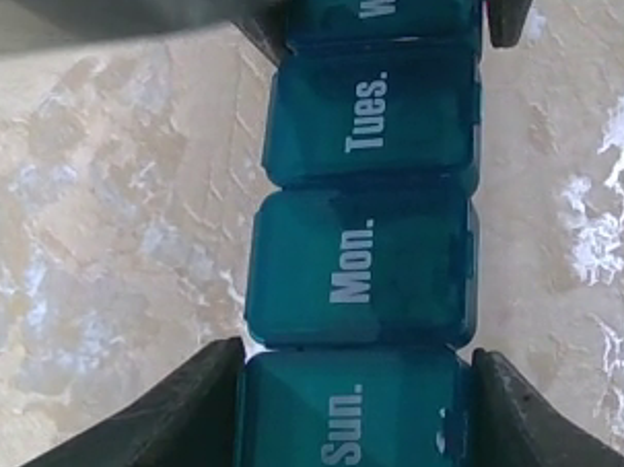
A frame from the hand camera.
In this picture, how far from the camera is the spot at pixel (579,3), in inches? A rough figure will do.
9 in
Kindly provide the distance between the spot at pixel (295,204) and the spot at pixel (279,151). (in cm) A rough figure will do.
1 cm
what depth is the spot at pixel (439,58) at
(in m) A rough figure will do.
0.15 m
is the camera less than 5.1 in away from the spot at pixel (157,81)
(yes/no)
no
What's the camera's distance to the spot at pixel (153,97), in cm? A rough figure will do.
24 cm
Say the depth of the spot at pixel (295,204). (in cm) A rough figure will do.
15 cm
